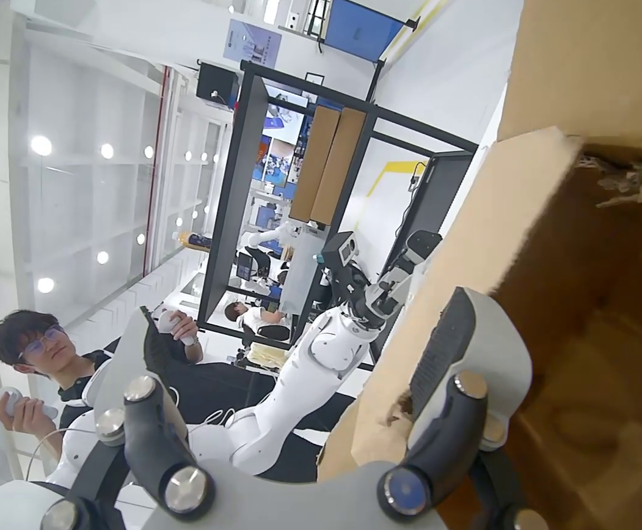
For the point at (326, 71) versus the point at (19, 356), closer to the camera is the point at (19, 356).
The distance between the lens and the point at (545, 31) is 6.1 inches.
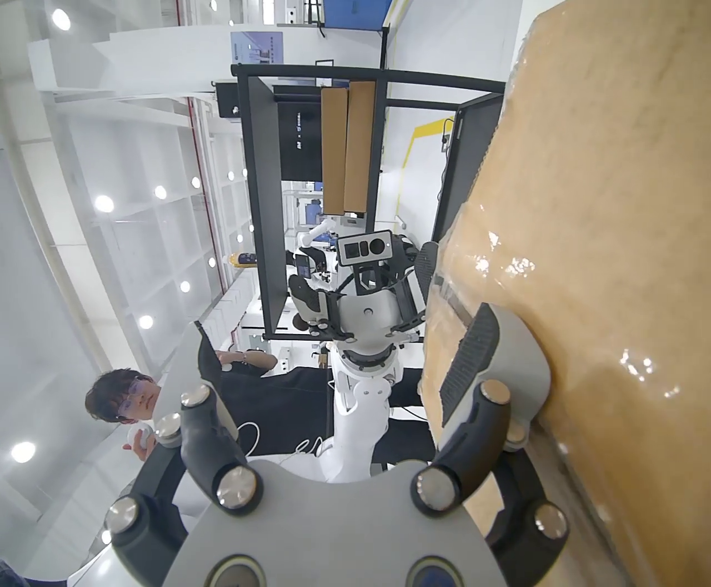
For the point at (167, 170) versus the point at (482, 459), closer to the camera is the point at (482, 459).
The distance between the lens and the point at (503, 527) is 2.6 inches.
